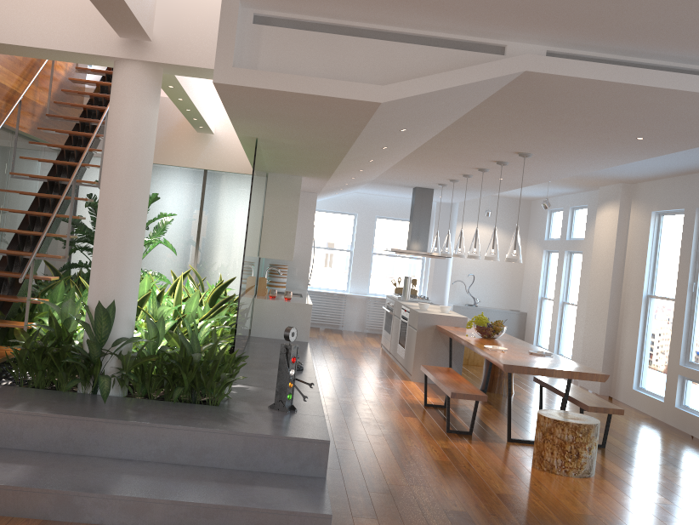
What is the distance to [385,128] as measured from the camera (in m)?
5.07

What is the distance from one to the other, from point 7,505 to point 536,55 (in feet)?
11.5

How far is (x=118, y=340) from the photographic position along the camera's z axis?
477 centimetres

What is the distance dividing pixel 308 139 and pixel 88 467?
272 centimetres

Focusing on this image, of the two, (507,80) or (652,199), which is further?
(652,199)

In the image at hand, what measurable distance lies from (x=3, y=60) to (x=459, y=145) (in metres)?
4.08

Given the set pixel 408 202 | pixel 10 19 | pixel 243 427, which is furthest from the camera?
pixel 408 202

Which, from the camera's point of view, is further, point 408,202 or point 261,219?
point 408,202

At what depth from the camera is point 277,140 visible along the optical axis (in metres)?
5.81

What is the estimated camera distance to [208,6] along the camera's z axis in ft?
16.1

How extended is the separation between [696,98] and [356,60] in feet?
6.16

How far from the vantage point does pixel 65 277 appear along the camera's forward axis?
22.1ft

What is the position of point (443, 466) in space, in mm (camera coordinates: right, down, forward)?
(680, 1478, 5532)

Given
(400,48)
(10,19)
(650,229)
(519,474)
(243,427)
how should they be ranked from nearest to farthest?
(400,48)
(243,427)
(10,19)
(519,474)
(650,229)

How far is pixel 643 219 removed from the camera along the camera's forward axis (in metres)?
9.27

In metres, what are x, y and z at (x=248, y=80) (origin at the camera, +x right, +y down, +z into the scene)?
(-0.52, -0.93, 3.84)

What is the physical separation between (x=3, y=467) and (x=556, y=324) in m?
9.29

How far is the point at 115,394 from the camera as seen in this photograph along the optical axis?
498 centimetres

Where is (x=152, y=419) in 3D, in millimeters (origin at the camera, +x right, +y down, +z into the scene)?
(-1163, 923, 4447)

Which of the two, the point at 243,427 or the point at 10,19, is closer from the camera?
the point at 243,427

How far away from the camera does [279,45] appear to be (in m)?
3.98

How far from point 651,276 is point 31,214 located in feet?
22.6

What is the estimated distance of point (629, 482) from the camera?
18.7 ft
